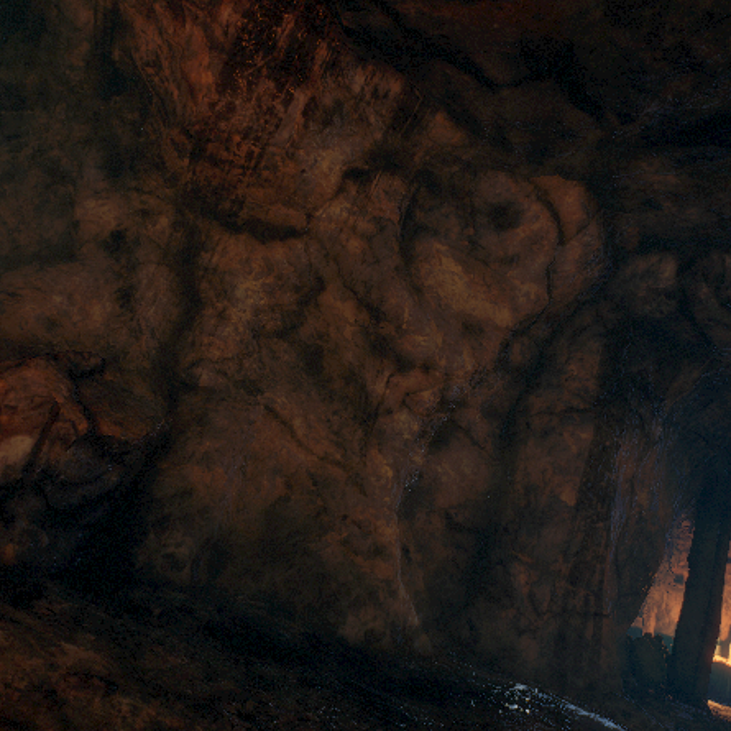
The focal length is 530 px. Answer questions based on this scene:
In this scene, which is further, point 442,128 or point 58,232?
point 58,232

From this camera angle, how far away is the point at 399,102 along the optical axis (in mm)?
4784

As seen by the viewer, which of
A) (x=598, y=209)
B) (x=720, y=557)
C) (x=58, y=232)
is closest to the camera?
(x=598, y=209)

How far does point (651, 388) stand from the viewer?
7226 mm

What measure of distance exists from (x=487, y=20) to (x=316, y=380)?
398 cm

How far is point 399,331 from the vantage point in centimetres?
559

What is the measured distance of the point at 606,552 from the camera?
21.4 feet

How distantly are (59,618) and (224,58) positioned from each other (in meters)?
4.28

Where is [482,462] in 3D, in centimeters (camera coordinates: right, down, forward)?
(155, 126, 706)

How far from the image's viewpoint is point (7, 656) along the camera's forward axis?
2.20 meters

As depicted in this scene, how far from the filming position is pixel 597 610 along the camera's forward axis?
6.27m

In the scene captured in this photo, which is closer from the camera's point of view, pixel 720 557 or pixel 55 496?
pixel 55 496

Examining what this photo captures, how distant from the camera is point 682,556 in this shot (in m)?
13.5

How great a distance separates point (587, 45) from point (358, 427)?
4.02 metres

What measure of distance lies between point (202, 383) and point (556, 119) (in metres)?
4.04

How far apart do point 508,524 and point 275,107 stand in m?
5.24

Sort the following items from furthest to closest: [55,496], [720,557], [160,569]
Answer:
[720,557]
[160,569]
[55,496]

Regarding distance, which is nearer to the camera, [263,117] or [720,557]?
[263,117]

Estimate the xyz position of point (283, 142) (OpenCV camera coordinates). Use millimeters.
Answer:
(-719, -1967, 4480)

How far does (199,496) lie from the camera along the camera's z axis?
4.35 metres

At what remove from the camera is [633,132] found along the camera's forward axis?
455 centimetres

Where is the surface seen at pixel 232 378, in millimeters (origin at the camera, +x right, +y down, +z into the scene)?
(-1331, 113, 5294)

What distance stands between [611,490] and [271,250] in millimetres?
5013
